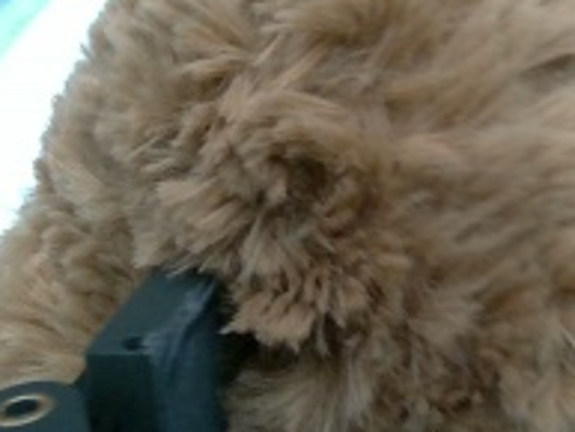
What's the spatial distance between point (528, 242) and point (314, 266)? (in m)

I get 0.026m.

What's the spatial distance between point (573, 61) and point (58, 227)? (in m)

I get 0.082m.

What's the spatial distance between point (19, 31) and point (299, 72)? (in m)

I get 0.242m.

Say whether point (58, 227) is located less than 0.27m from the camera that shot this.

Yep

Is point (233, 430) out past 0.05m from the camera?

Yep

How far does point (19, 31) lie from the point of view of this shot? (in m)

It's roughly 0.288m from the lens.

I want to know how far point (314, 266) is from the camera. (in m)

Approximately 0.078m.

